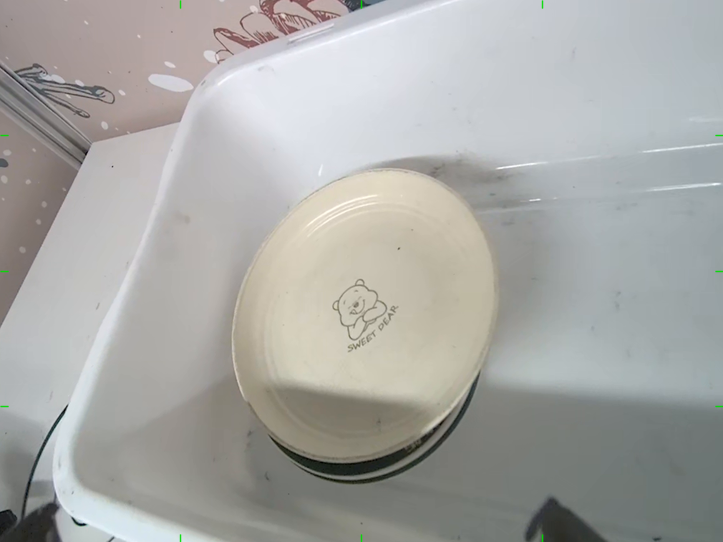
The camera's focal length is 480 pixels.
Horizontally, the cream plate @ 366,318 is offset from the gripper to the right.
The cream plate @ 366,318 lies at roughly thirteen inches from the camera.
